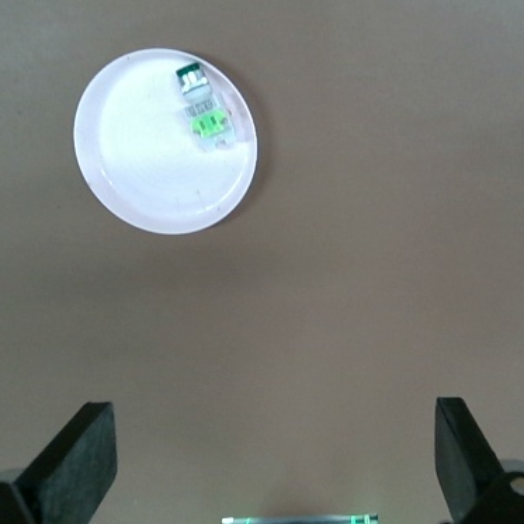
- For my lab report, what is the width of the plate seen at (x=145, y=165), in metres? Reply in plain English.
- 0.184 m, roughly.
- Find the depth of the plate seen at (x=145, y=165). (Unit: metres) Reply in plain English.
- Estimated at 0.564 m.
